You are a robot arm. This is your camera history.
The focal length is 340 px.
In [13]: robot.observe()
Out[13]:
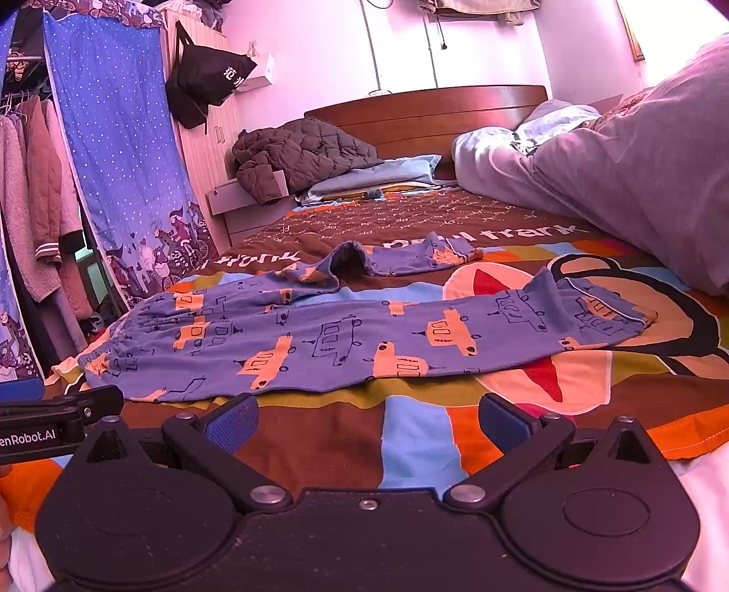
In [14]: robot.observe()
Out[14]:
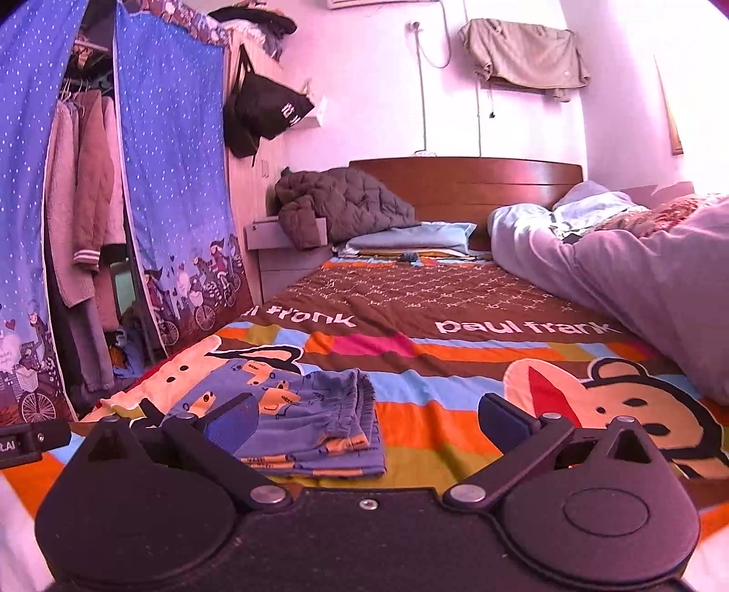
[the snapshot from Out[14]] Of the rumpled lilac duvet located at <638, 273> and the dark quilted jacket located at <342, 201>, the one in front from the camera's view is the rumpled lilac duvet.
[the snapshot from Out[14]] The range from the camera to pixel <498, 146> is 184 cm.
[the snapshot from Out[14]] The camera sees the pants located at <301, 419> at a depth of 33 cm.
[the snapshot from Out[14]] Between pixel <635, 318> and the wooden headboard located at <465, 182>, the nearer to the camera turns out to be pixel <635, 318>.
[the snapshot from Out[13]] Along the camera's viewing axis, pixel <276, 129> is 163 cm out.
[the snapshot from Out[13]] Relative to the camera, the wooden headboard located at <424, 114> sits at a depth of 169 cm.
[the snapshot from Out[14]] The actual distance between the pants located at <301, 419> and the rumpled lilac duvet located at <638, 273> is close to 63 cm.
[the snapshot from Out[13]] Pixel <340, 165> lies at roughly 155 cm from the camera.
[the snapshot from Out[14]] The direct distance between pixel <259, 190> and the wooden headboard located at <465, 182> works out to 119 cm.
